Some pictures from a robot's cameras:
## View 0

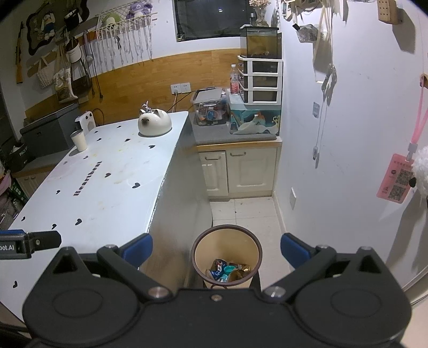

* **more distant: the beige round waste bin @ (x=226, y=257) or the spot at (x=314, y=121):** beige round waste bin @ (x=226, y=257)
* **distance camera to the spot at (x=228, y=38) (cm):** 130.8
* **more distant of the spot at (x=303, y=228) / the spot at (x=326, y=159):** spot at (x=303, y=228)
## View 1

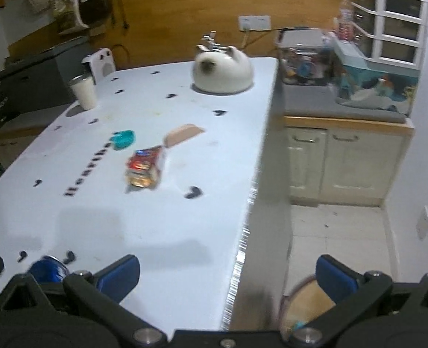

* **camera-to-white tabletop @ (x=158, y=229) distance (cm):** 38.9
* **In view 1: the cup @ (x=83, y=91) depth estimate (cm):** 75.9
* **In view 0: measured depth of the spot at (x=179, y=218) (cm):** 72.2
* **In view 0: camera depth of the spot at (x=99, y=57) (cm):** 130.9
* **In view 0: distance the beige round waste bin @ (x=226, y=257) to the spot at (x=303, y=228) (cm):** 41.8
